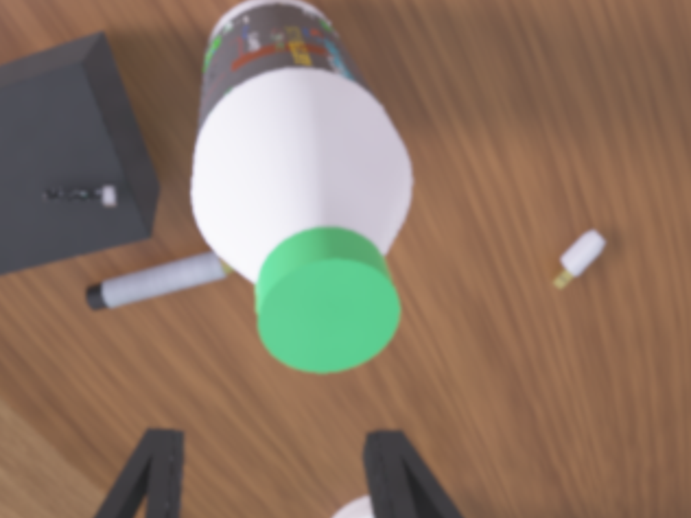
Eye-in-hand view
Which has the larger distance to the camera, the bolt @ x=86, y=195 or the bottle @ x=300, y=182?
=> The bolt
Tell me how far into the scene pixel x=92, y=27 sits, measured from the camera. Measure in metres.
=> About 0.269 metres
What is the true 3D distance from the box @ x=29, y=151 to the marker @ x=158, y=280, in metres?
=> About 0.106 metres
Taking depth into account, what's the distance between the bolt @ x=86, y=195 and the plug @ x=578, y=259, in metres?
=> About 0.261 metres
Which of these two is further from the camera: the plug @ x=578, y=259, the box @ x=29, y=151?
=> The plug
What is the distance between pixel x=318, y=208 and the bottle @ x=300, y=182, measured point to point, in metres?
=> About 0.008 metres
